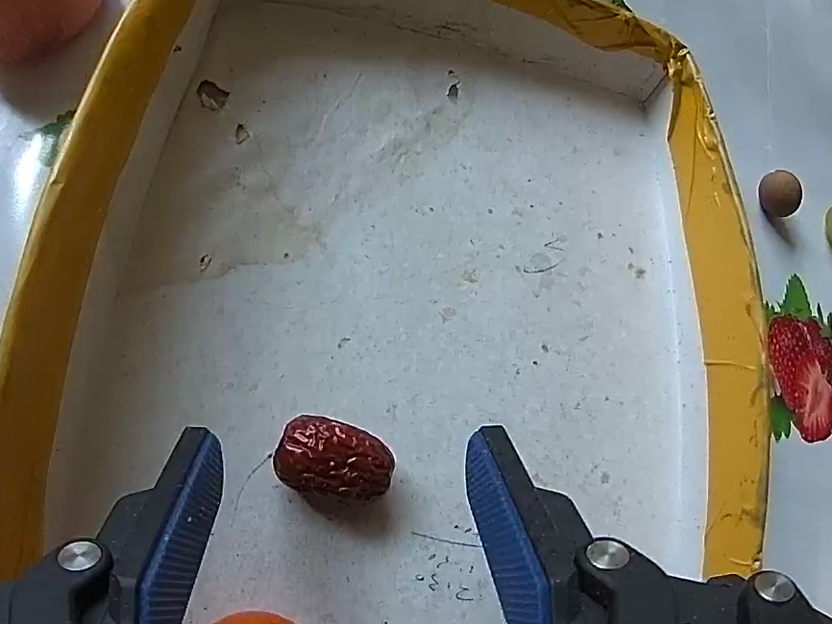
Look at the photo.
If a pointer landed on the red date when it was meant for the brown longan, which direction would correct it, right or left?
Answer:
right
Suppose an object were set at the exact midpoint of the brown longan and the red date. Would it show up left of the brown longan in the image?
Answer:
yes
Would a student be correct in claiming the camera is closer to the brown longan than to the red date?
Answer:
no
If rows were numbered upward starting from the bottom edge, which of the brown longan or the red date would be in a lower-numbered row?
Answer:
the red date
If y increases upward from the bottom of the image, is the y of the brown longan minus the y of the red date positive or negative?
Answer:
positive
